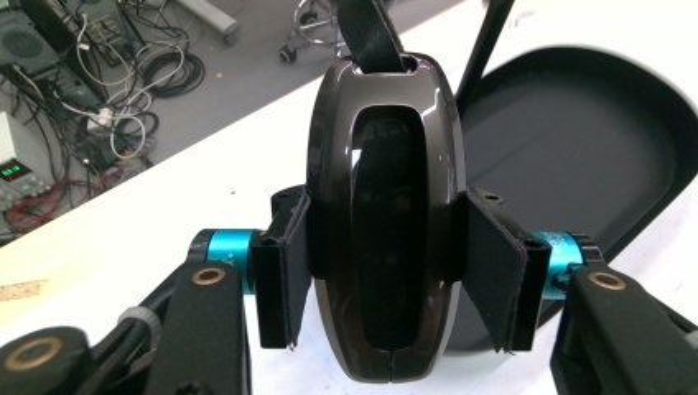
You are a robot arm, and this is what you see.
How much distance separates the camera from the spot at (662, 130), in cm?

28.4 centimeters

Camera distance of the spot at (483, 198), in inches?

3.4 inches

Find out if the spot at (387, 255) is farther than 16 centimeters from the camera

No

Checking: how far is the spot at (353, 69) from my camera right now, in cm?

8.2 centimeters

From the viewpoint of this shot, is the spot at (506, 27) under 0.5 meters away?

Yes

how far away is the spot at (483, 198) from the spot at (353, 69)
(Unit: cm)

4.3 centimeters

